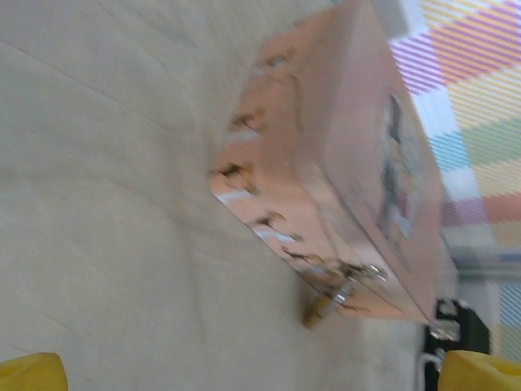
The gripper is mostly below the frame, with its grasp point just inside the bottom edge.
<question>Robot self-check: advance 300 mm in gripper direction; still short of the pink tin at (x=331, y=179)?</question>
<answer>no</answer>
<question>Gripper needs to go left or right to reach the pink tin at (x=331, y=179)?</question>
<answer>right</answer>
